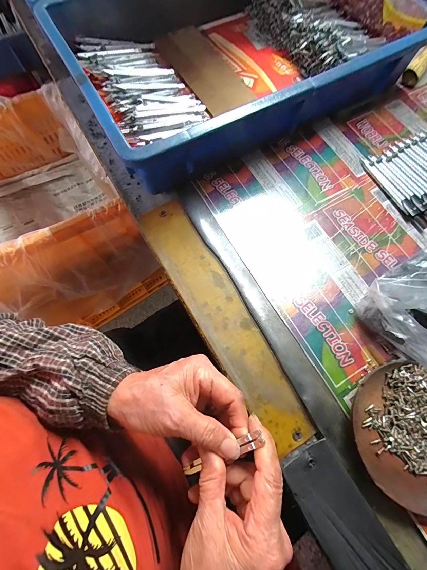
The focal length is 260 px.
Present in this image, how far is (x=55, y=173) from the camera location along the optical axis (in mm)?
677

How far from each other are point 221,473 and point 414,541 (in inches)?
6.69

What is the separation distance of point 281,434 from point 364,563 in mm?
105

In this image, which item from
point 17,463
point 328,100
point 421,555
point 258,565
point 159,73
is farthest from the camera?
point 159,73

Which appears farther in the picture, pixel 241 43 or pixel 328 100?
pixel 241 43

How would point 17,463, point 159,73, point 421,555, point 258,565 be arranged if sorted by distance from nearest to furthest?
1. point 258,565
2. point 17,463
3. point 421,555
4. point 159,73

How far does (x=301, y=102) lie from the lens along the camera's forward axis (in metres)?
0.29

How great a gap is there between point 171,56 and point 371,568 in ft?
2.13

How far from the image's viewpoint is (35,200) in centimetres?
66.6

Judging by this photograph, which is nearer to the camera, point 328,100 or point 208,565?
point 208,565

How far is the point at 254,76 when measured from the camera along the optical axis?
1.276ft

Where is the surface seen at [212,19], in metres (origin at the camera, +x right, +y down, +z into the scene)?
(0.000, -0.397, 0.399)

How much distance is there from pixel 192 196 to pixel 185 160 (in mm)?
44

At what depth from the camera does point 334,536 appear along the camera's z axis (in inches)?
8.10

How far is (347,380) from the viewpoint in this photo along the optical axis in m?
0.25

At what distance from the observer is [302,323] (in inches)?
10.56

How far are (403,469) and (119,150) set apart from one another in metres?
0.38

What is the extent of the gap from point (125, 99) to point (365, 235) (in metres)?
0.35

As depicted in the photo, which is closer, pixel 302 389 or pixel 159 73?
pixel 302 389

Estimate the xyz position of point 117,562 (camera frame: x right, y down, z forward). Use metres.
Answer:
(-0.072, 0.207, 0.188)

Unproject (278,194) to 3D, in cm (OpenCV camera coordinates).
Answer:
(8.0, -11.1, 32.4)

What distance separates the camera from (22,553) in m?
0.15

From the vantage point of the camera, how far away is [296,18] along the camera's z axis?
0.38m
